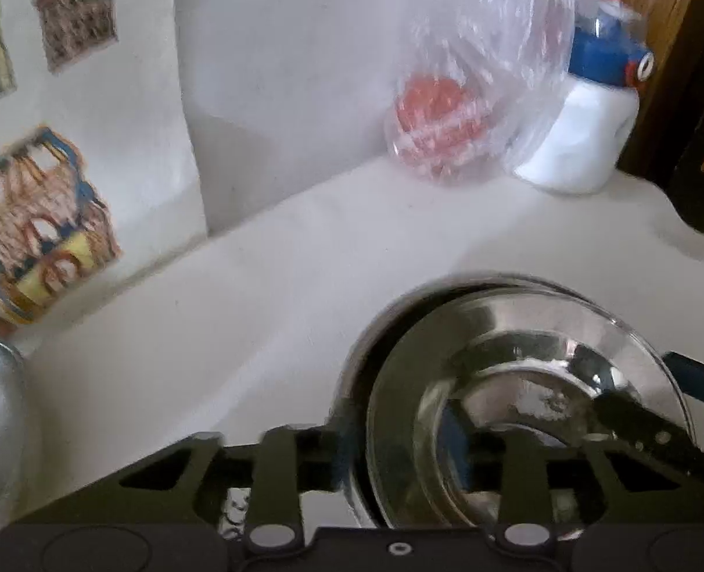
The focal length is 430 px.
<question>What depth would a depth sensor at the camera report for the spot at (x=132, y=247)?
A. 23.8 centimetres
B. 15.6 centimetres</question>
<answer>A. 23.8 centimetres</answer>
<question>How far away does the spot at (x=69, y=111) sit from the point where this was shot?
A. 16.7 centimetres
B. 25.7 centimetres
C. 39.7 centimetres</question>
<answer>A. 16.7 centimetres</answer>
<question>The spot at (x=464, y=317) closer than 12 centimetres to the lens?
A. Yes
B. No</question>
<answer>B. No</answer>
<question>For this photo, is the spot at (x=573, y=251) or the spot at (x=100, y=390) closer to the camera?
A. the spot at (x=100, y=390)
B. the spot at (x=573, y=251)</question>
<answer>A. the spot at (x=100, y=390)</answer>
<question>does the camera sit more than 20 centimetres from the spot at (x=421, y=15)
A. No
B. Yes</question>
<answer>B. Yes</answer>
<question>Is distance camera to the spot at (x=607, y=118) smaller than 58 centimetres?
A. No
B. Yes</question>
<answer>B. Yes</answer>
